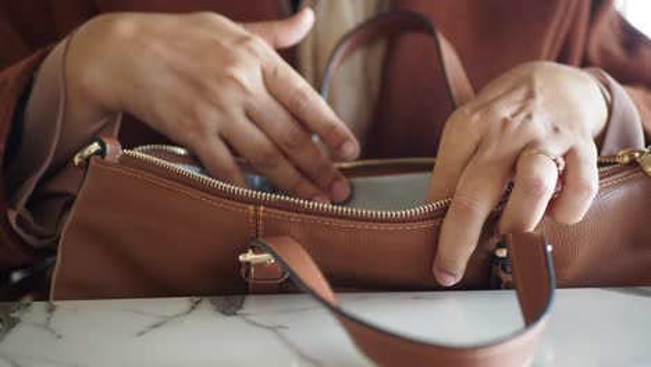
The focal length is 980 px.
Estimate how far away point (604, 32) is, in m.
0.72
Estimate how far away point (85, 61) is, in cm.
61.7
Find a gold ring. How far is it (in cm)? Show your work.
Position in the image: (550, 156)
Edge pixels: (527, 150), (564, 166)
Size in the image = √((564 - 527)² + (166 - 150)²) = 40 px
True size ≈ 2.0 cm
Distance = focal length × true size / size in the image = 980 × 2.0 / 40 = 49.0 cm
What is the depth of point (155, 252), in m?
0.52
